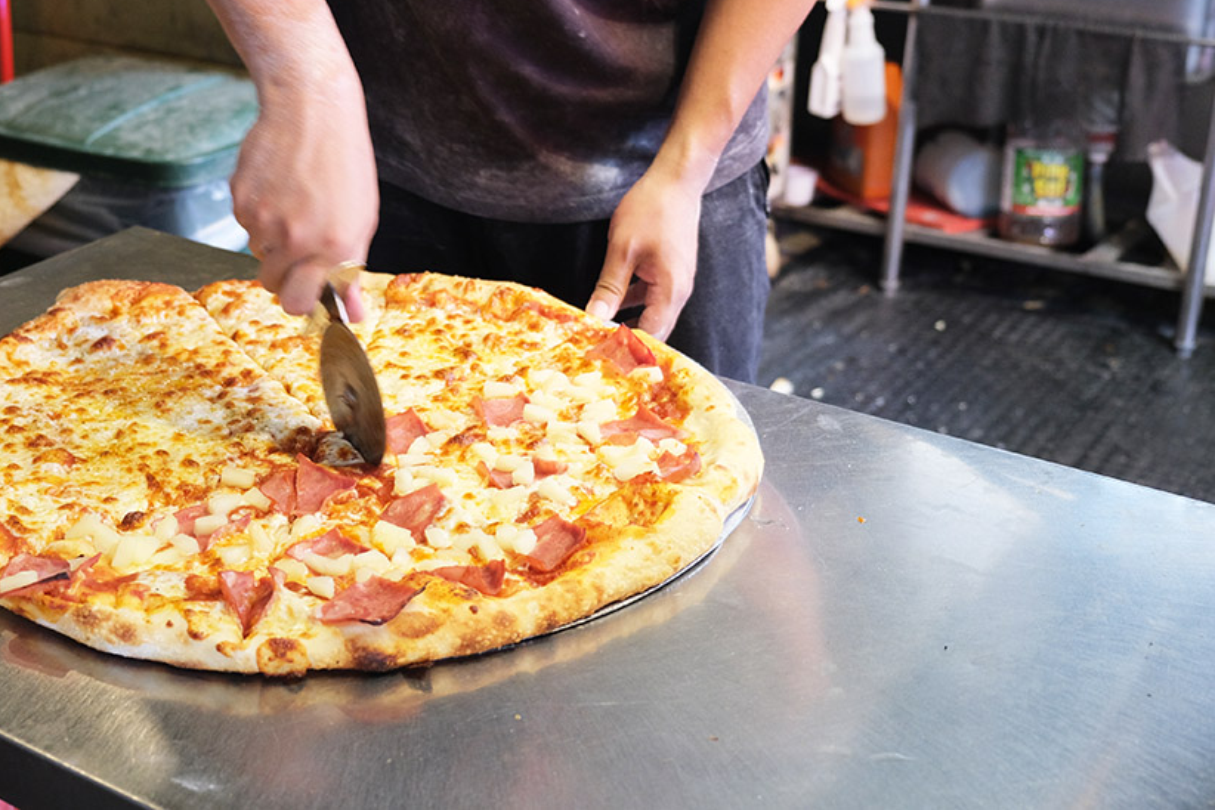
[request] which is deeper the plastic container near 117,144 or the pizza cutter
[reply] plastic container
